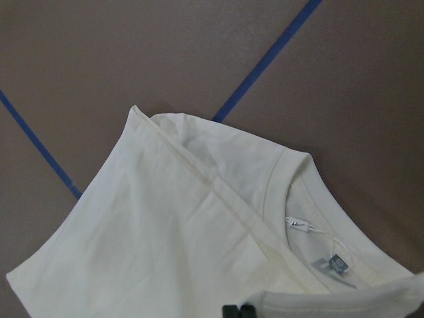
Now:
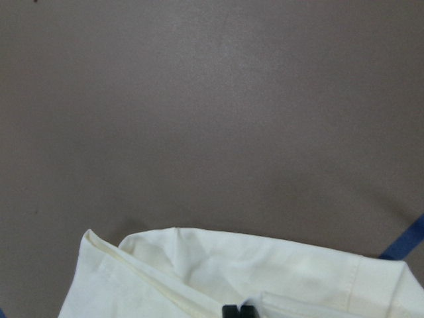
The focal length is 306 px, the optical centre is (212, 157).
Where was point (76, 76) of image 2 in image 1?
[80, 12]
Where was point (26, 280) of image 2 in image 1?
[60, 134]
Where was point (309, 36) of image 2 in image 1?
out of view
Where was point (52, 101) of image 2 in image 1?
[68, 29]
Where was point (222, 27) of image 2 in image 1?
out of view
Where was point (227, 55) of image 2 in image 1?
out of view
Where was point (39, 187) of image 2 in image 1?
[64, 80]
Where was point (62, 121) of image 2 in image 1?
[74, 40]
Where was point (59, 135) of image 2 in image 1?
[73, 48]
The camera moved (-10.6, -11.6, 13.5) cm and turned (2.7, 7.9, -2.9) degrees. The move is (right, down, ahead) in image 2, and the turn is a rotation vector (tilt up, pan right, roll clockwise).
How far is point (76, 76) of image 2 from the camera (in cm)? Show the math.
In image 1: (80, 12)
Lens distortion: small
Without the rotation = (80, 12) rotated by (-2.7, -7.9, 2.9) degrees = (38, 12)
Parallax in y = 12 - 76 = -64 px
Pixels from centre = 12 - 157 = -145 px
Depth = (focal length * move down - pixels from centre * move ahead) / parallax = (306 * (-11.6) - (-145) * 13.5) / (-64) = (-3549.6 - (-1957.5)) / (-64) = -1592.1 / (-64) = 24.9 cm
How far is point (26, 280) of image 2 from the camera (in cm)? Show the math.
In image 1: (60, 134)
Lens distortion: small
Without the rotation = (60, 134) rotated by (-2.7, -7.9, 2.9) degrees = (5, 138)
Parallax in y = 138 - 280 = -142 px
Pixels from centre = 138 - 157 = -19 px
Depth = (focal length * move down - pixels from centre * move ahead) / parallax = (306 * (-11.6) - (-19) * 13.5) / (-142) = (-3549.6 - (-256.5)) / (-142) = -3293.1 / (-142) = 23.2 cm
